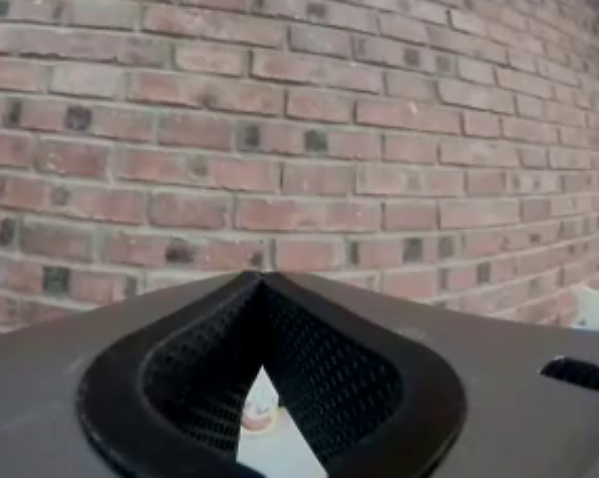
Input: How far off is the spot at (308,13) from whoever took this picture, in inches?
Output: Approximately 17.6 in.
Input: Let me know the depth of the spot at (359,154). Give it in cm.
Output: Approximately 51.0 cm.
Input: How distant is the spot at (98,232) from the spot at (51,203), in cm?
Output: Approximately 8.0 cm.
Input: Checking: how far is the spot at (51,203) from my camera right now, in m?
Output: Approximately 0.373 m.
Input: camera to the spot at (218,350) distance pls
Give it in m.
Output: Approximately 0.098 m.
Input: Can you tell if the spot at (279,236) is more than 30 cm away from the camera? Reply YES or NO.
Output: YES.
